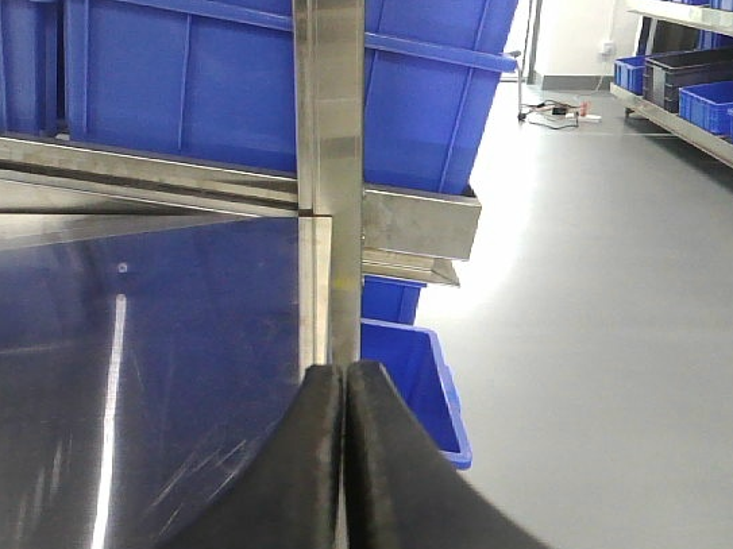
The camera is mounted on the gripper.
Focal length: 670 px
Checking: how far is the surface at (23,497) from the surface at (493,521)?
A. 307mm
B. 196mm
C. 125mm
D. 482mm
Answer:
A.
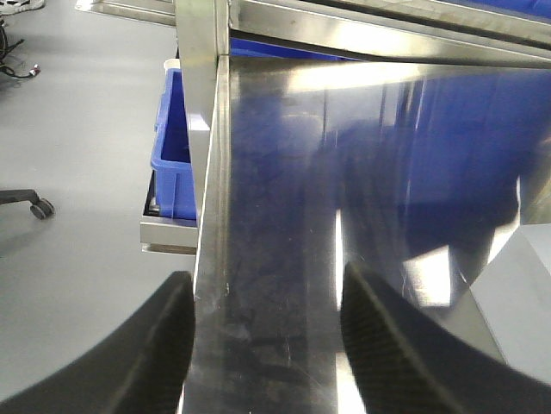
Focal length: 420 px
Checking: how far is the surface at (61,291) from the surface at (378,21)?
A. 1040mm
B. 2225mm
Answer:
A.
